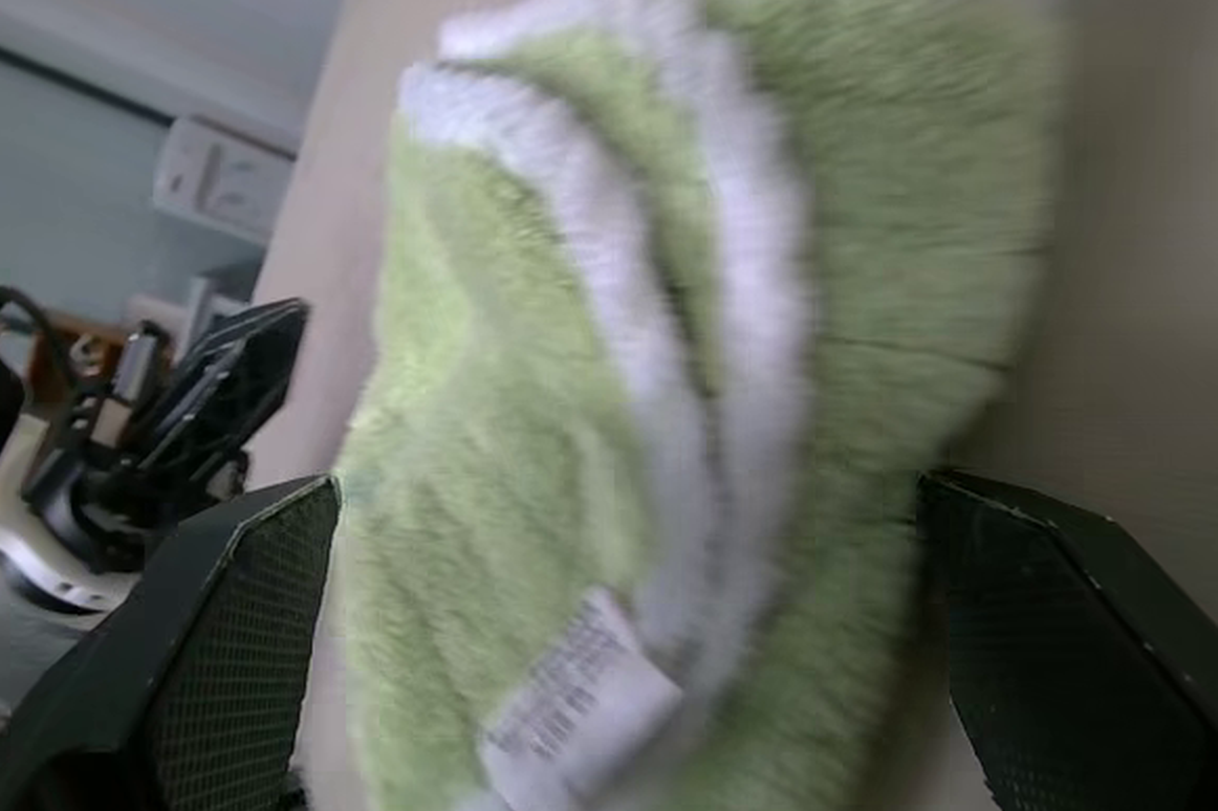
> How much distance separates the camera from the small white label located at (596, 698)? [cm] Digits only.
9.0
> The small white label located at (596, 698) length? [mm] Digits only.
23
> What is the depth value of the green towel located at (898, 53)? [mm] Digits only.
78
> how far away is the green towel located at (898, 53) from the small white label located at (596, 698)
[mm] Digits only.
72
